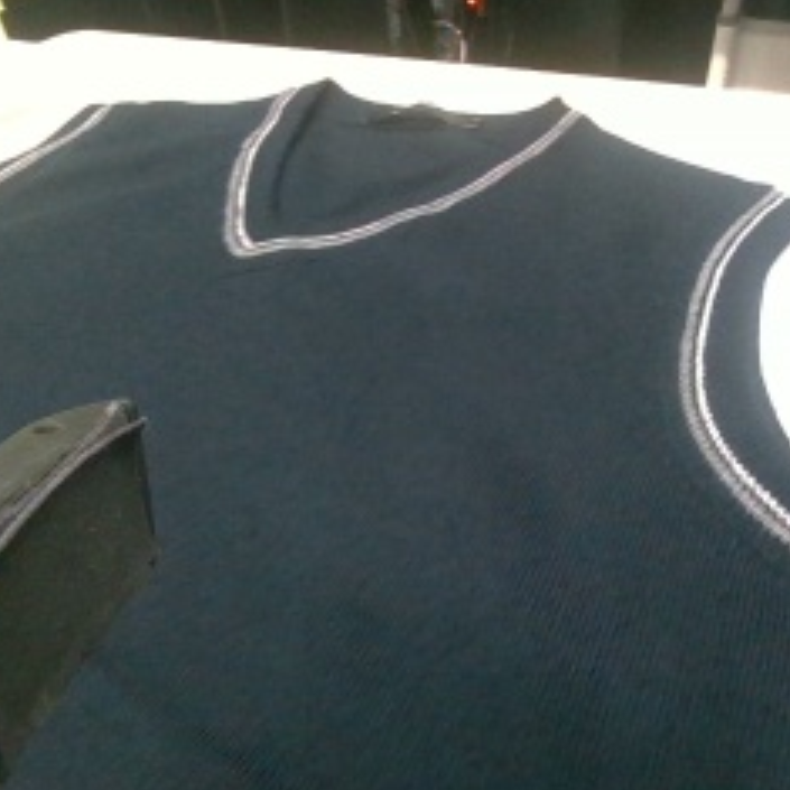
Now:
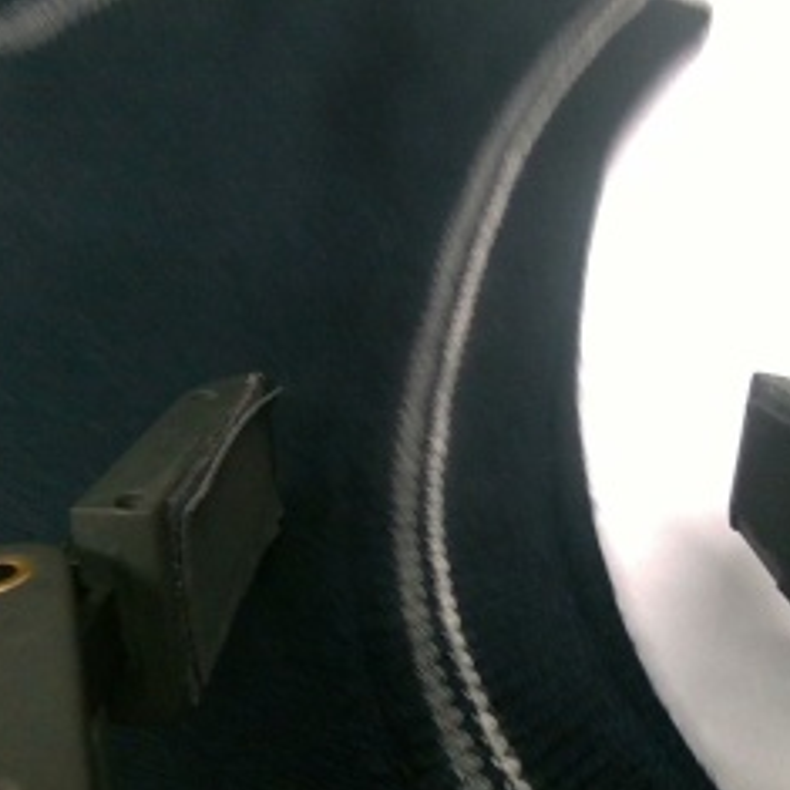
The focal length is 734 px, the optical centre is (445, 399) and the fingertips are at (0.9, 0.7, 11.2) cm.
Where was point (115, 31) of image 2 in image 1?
[486, 209]
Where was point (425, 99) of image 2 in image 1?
[662, 244]
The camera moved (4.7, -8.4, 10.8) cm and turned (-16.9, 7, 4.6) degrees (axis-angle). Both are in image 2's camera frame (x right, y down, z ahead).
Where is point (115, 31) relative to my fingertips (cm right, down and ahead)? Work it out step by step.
In image 1: (486, 209)
Lens distortion: small
With the camera's turn undone = (486, 209) rotated by (16.9, -7, -4.6) degrees = (368, -49)
Disparity in x = 368 − 115 = 253 px
Pixels from centre = 368 − 445 = -77 px
Depth = (focal length × move right − pixels from centre × move ahead) ÷ disparity = (734 × 4.7 − (-77) × 10.8) ÷ 253 = (3449.8 − (-831.6)) ÷ 253 = 4281.4 ÷ 253 = 16.9 cm
Right of the camera ≈ -7.7 cm
Down from the camera ≈ -8.6 cm
Offset = (right, down, depth) − fingertips = (-7.7, -8.6, 16.9) − (0.9, 0.7, 11.2) = (-8.6, -9.3, 5.7) cm
Between the fingers? no
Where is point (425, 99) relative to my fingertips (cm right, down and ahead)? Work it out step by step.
In image 1: (662, 244)
Lens distortion: small
With the camera's turn undone = (662, 244) rotated by (16.9, -7, -4.6) degrees = (563, -12)
Disparity in x = 563 − 425 = 138 px
Pixels from centre = 563 − 445 = 118 px
Depth = (focal length × move right − pixels from centre × move ahead) ÷ disparity = (734 × 4.7 − 118 × 10.8) ÷ 138 = (3449.8 − 1274.4) ÷ 138 = 2175.4 ÷ 138 = 15.8 cm
Right of the camera = (x − centre x) × depth ÷ focal length = (425 − 445) × 15.8 ÷ 734 = -0.4 cm
Down from the camera = (y − centre y) × depth ÷ focal length = (99 − 399) × 15.8 ÷ 734 = -6.5 cm
Offset = (right, down, depth) − fingertips = (-0.4, -6.5, 15.8) − (0.9, 0.7, 11.2) = (-1.3, -7.2, 4.6) cm
Between the fingers? no
